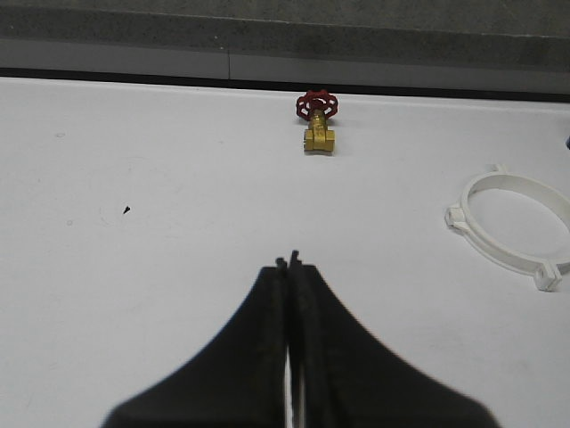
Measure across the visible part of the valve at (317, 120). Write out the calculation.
Real span ≈ 7.3 cm
Opposite edges: (317, 92), (317, 151)
Span in pixels = 151 − 92 = 59 px
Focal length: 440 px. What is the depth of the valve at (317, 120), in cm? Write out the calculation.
Depth = focal length × real span ÷ span in pixels = 440 × 7.3 ÷ 59 = 54.4 cm
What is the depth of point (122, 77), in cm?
60.1
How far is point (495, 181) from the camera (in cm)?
47.9
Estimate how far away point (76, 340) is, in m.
0.338
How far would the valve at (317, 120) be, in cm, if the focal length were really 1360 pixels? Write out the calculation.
Depth = focal length × real span ÷ span in pixels = 1360 × 7.3 ÷ 59 = 168.3 cm
